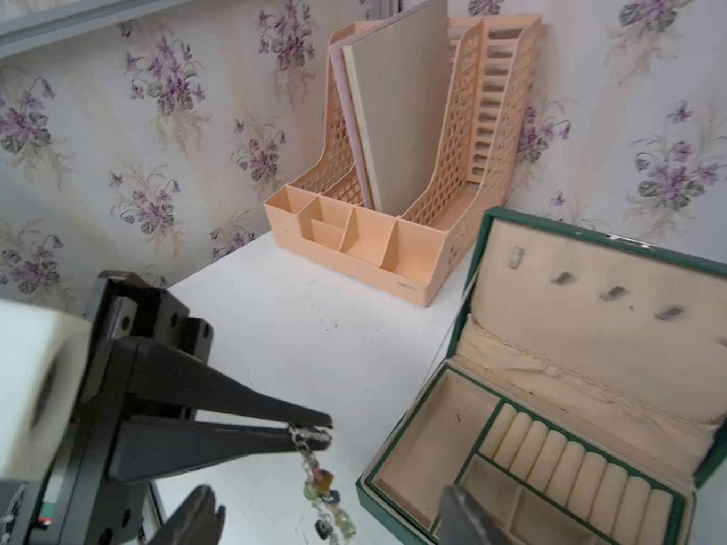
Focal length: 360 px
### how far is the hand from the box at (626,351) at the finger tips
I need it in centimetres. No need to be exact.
35 cm.

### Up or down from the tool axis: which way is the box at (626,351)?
Down.

